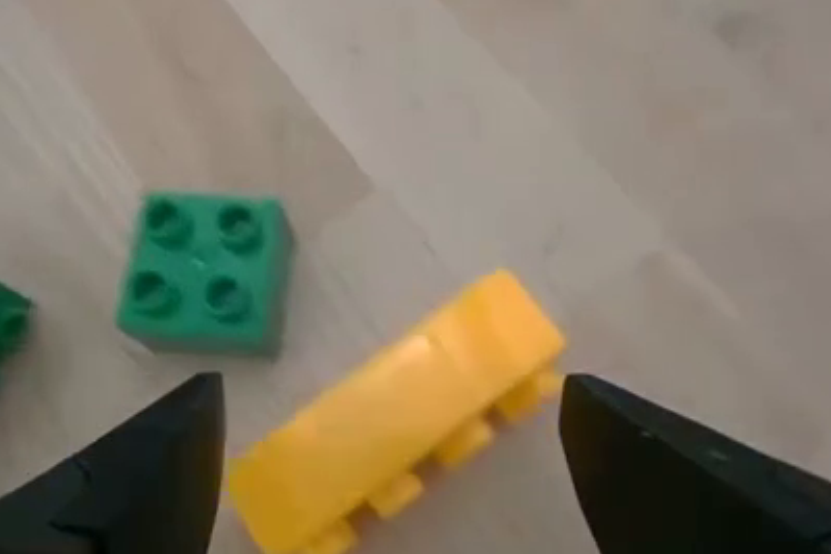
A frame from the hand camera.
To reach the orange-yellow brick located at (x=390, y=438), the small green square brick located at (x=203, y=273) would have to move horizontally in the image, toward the right.
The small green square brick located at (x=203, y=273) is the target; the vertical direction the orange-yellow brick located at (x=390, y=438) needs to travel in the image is up.
